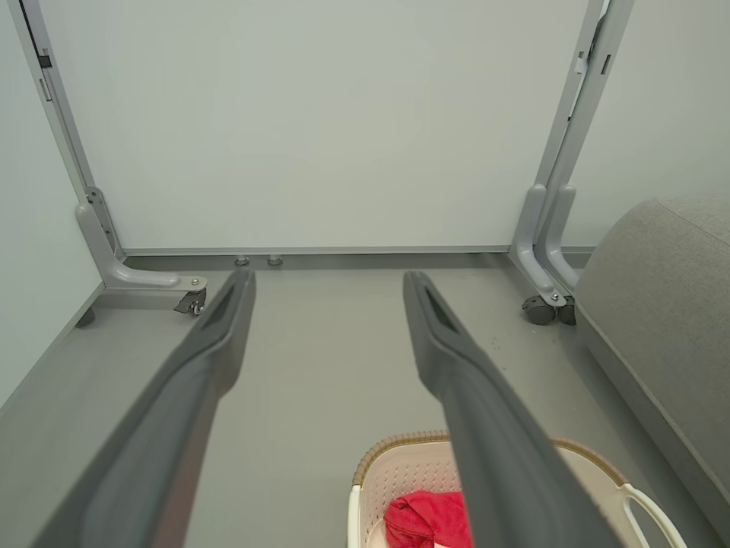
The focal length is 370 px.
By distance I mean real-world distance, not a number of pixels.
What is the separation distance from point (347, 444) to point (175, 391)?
0.580 m

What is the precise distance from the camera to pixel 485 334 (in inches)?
31.67

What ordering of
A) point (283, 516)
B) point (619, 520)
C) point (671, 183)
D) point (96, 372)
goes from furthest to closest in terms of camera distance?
1. point (671, 183)
2. point (96, 372)
3. point (283, 516)
4. point (619, 520)

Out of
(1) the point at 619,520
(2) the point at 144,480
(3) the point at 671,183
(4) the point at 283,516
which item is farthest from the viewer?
(3) the point at 671,183

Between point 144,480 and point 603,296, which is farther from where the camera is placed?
point 603,296

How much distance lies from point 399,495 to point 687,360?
0.402m

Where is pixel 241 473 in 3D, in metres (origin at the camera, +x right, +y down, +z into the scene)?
(-0.182, 0.296, 0.539)

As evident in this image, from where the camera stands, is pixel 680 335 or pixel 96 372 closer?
pixel 680 335

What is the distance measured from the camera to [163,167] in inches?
28.50

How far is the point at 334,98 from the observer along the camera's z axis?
0.699m

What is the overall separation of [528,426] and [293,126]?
0.741m

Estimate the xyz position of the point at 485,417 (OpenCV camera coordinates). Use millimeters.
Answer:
(22, 26, 71)

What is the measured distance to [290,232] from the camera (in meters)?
0.854

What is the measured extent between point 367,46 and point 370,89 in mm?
72

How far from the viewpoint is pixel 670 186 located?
35.50 inches

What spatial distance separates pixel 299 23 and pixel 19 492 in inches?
33.92

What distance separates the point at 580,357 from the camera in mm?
774

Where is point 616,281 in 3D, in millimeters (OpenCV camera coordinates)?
(396, 11, 635)

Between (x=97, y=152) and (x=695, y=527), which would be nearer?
(x=695, y=527)

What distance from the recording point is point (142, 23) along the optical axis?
574mm

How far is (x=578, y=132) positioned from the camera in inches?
31.72

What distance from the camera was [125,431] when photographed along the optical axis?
0.058 m

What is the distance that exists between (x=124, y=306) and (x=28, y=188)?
34.2 cm
